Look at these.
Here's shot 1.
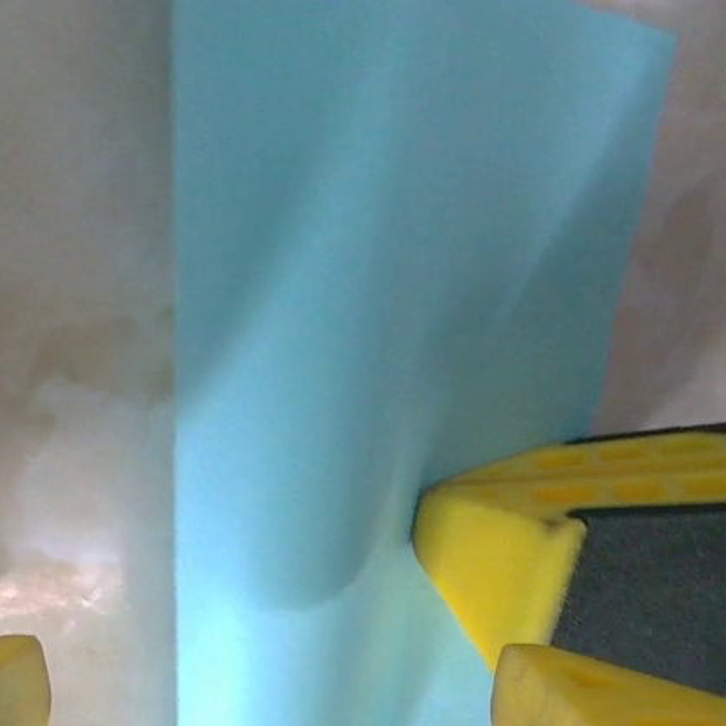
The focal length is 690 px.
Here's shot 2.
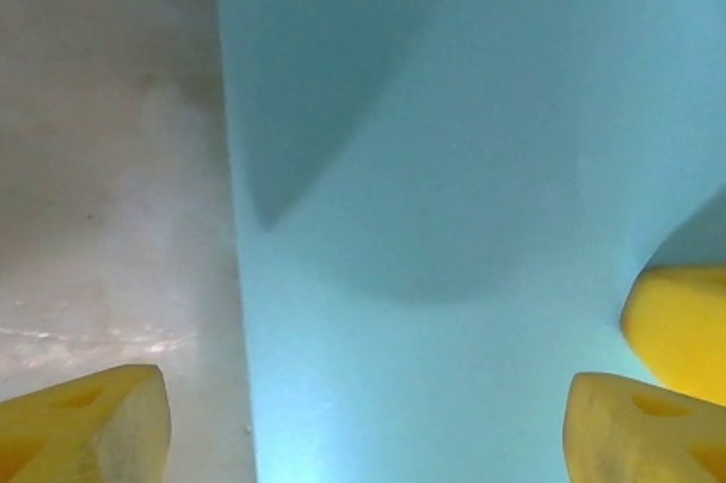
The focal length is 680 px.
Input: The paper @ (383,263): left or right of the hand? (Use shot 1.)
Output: Right
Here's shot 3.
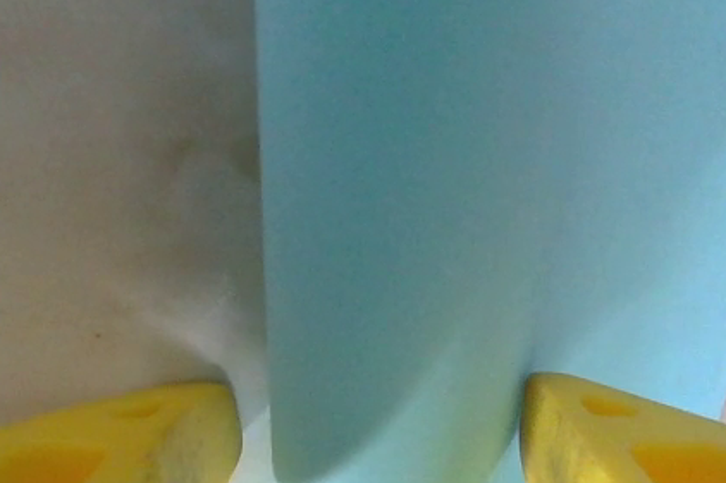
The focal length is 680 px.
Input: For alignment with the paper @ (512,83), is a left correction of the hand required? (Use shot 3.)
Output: No
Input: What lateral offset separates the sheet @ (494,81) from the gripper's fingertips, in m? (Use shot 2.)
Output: Right: 0.024m
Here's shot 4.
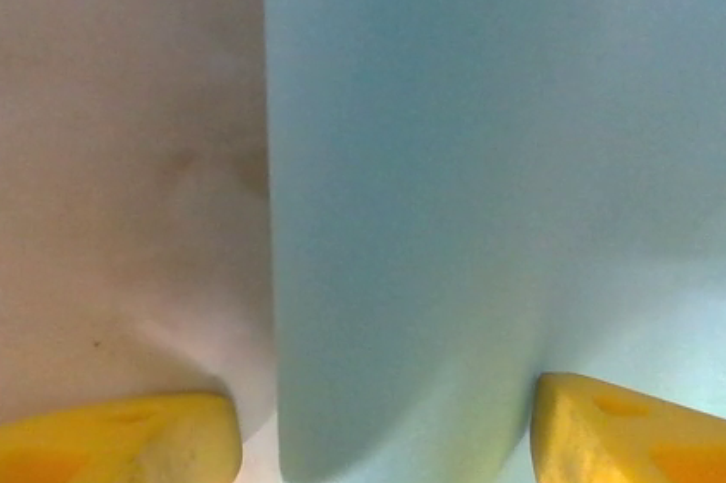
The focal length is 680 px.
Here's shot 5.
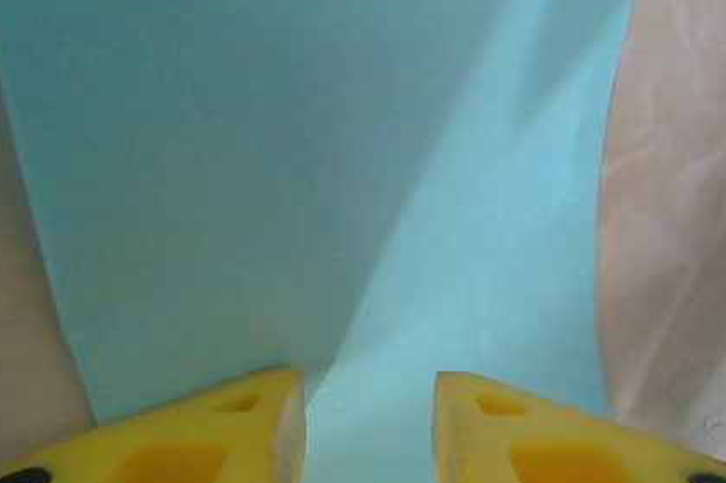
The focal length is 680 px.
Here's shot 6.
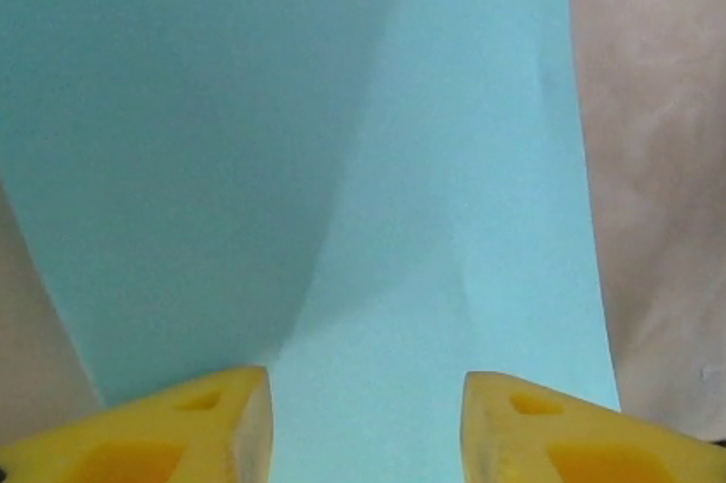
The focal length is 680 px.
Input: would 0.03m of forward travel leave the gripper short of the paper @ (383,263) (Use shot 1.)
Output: Yes
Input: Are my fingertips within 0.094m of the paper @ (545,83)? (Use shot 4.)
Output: Yes
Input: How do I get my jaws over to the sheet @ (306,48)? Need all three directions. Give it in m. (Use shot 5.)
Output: Left: 0.008m, then up: 0.048m, then forward: 0.010m
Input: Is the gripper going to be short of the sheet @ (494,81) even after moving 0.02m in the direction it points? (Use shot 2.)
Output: Yes
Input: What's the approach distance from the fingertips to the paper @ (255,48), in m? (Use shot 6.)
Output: Approximately 0.024m
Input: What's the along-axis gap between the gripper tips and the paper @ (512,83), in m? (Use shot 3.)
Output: Approximately 0.006m
